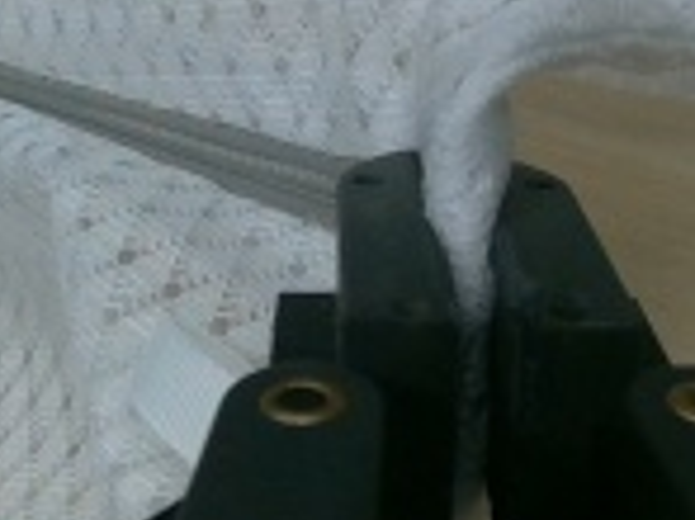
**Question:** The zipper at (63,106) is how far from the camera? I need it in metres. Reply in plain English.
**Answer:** Around 0.18m.

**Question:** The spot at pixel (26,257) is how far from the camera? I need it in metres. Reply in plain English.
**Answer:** Around 0.18m.

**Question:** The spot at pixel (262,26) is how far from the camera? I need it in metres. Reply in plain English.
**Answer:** Around 0.16m.

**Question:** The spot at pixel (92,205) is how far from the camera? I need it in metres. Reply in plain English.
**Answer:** Around 0.17m.

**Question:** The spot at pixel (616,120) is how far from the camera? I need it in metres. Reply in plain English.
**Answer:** Around 0.21m.

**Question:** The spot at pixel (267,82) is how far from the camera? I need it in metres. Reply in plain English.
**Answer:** Around 0.16m.

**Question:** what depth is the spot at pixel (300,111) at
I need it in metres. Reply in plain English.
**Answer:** Depth: 0.16m.

